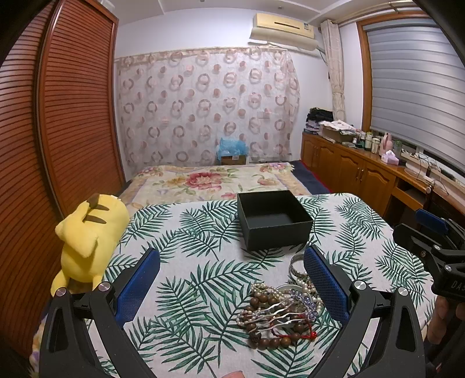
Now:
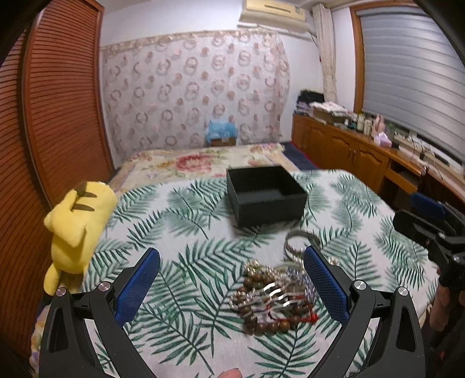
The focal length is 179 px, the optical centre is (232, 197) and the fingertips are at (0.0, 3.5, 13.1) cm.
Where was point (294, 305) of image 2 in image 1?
[295, 323]
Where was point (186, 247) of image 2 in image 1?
[197, 267]
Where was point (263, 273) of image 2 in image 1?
[268, 294]
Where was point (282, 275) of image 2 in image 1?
[286, 296]
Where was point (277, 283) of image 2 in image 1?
[281, 303]
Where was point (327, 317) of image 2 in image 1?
[325, 334]
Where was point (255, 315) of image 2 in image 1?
[259, 331]
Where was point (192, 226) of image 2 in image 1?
[203, 247]
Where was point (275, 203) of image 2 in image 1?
[282, 228]
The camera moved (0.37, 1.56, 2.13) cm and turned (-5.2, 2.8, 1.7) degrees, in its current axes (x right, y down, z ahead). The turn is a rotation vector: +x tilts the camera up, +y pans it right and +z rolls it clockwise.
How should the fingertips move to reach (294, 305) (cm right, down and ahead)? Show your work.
Match in image 1: (295, 323)
Lens distortion: too large to triangulate
Depth by eye ≈ 17.4 cm
Right of the camera ≈ 7.3 cm
Down from the camera ≈ 12.6 cm
From the fingertips = (right, down, depth) - fingertips = (7.3, 12.6, 17.4) - (0.0, 3.5, 13.1) = (7.3, 9.1, 4.3) cm
Would closing now pinch that exact spot? no
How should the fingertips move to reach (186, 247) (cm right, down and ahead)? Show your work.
Match in image 1: (197, 267)
Lens distortion: small
Without the rotation = (197, 267) rotated by (5.2, -2.8, -1.7) degrees = (191, 251)
Parallax in x = 191 - 186 = 5 px, too small to triangulate
Depth by eye ≈ 27.5 cm
Right of the camera ≈ -7.4 cm
Down from the camera ≈ 8.0 cm
From the fingertips = (right, down, depth) - fingertips = (-7.4, 8.0, 27.5) - (0.0, 3.5, 13.1) = (-7.4, 4.5, 14.4) cm
Would closing now pinch that exact spot? no
